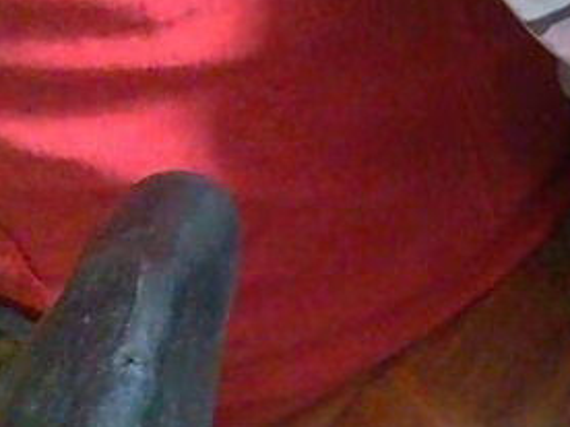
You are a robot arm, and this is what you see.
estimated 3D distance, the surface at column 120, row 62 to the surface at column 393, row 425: 41.7 cm
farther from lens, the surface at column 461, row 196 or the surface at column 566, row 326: the surface at column 566, row 326
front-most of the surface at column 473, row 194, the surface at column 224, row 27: the surface at column 224, row 27
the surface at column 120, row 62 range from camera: 27.6 cm
